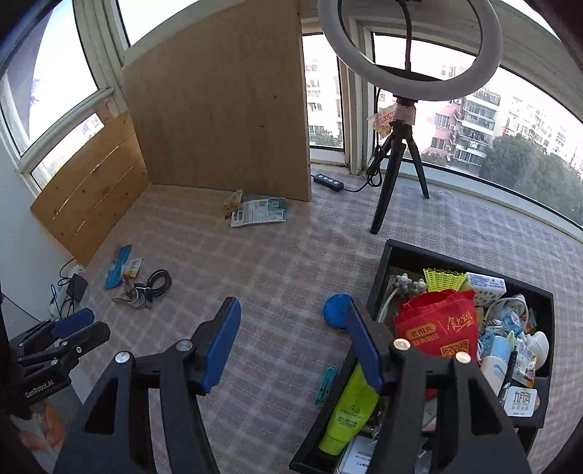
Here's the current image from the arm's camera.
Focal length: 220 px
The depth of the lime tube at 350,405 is 7 inches.
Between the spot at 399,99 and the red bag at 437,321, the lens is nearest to the red bag at 437,321.
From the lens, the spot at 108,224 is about 20 inches away.
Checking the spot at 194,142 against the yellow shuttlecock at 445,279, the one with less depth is the yellow shuttlecock at 445,279.
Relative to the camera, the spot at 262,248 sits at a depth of 15 inches.
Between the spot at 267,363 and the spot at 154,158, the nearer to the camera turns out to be the spot at 267,363.
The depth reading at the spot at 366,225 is 15 inches.
